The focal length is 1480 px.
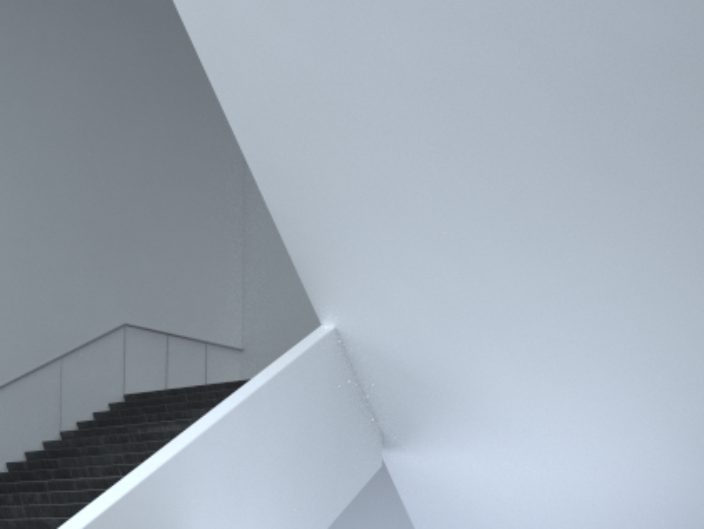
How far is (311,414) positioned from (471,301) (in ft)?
8.07

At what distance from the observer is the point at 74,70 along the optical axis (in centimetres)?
2251

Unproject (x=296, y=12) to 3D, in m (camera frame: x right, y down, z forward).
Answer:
(-0.49, -2.17, 12.94)

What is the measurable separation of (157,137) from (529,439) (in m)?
10.5

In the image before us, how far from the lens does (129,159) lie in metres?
23.5

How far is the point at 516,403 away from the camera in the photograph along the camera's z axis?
15547 mm

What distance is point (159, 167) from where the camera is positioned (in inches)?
953

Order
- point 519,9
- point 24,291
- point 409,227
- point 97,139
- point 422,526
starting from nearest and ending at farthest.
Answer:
1. point 519,9
2. point 409,227
3. point 422,526
4. point 24,291
5. point 97,139

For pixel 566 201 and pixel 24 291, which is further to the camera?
pixel 24 291

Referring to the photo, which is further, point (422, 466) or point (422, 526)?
point (422, 526)

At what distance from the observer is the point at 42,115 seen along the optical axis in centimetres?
2174

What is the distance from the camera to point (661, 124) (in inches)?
438

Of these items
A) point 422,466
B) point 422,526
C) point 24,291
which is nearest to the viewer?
point 422,466

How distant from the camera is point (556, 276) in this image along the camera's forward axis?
13396 millimetres

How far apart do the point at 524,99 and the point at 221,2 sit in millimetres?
3219

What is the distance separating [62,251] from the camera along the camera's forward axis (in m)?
21.8

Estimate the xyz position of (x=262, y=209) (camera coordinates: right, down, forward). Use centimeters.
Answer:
(-157, -96, 2603)

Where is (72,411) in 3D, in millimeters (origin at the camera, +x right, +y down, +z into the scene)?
(-4120, 2165, 21662)

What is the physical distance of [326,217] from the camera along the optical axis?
49.8ft

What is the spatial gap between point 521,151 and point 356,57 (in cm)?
168

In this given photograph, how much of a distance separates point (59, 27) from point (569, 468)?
10.9 meters

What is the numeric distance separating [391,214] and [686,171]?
12.3 feet

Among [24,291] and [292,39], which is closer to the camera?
[292,39]
